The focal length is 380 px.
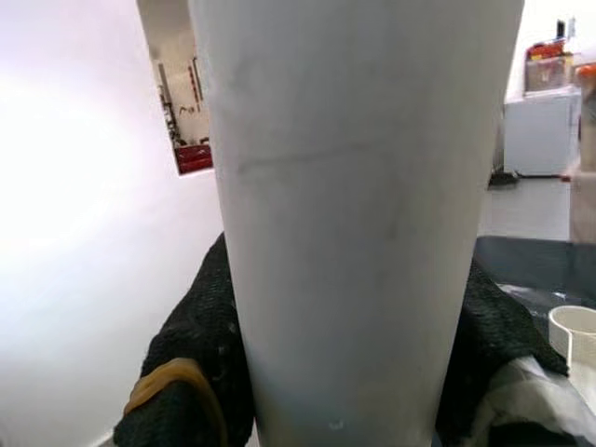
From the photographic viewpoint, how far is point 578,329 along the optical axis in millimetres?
435

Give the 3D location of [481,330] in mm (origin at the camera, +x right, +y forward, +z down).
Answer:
(30, 61, 18)

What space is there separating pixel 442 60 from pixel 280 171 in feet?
0.091

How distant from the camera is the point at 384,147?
2.17 inches

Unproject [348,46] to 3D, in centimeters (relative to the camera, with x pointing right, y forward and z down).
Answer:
(0.7, 5.1, -2.4)

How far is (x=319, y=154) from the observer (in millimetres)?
55

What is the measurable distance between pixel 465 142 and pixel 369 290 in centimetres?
2.7

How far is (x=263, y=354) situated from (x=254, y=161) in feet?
0.097

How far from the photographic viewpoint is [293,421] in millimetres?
59

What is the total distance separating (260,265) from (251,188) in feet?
0.040

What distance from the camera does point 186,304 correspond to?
0.214ft

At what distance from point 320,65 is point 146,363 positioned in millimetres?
51

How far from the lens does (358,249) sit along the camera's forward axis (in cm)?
5.7

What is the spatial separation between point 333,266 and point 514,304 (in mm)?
37

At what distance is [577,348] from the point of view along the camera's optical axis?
0.405 meters

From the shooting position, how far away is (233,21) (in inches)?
2.10

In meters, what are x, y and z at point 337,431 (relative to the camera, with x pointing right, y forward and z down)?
(0.006, 0.058, 0.033)

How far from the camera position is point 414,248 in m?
0.058
